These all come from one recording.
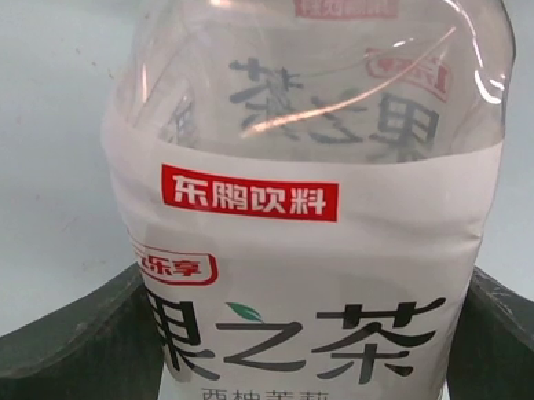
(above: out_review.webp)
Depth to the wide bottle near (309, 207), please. Close to 9.3 centimeters.
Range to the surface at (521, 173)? 28.4 centimeters or so.
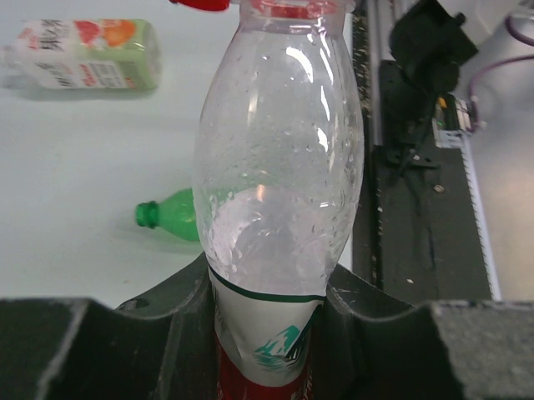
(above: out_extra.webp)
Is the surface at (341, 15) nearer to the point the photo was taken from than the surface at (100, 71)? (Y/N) Y.
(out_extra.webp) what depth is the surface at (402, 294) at Maybe 35.0 centimeters.
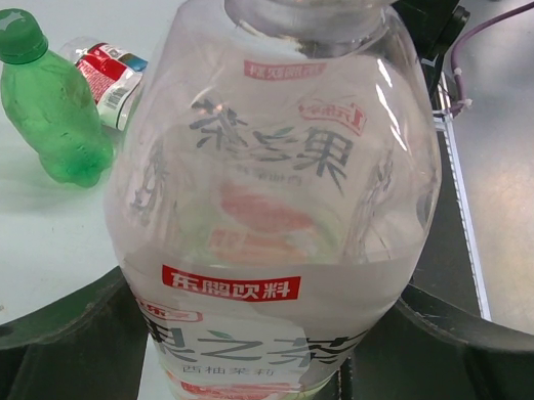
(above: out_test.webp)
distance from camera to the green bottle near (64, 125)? About 29.0 centimeters.
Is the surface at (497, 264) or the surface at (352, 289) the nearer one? The surface at (352, 289), I think.
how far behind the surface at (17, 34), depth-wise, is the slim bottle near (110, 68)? About 14.0 centimeters.
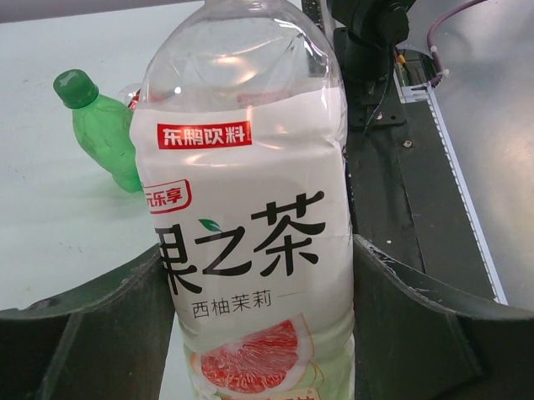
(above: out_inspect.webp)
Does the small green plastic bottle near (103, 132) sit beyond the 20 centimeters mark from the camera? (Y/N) Y.
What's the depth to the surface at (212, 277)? About 10.9 centimeters from the camera.
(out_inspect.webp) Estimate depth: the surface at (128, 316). 8.8 centimeters.
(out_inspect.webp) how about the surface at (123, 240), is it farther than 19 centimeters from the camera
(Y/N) Y.
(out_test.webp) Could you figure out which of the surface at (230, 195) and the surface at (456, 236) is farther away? The surface at (456, 236) is the farther one.
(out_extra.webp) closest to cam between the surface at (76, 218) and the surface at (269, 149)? The surface at (269, 149) sits closer.
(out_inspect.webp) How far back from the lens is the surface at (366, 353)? 11.8 centimeters, roughly.
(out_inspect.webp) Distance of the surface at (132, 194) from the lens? About 41.0 centimeters from the camera.
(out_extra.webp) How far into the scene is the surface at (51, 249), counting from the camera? I'd estimate 37.6 centimeters.
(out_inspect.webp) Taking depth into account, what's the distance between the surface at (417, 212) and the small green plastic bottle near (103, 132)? Around 33.0 centimeters, point to point.
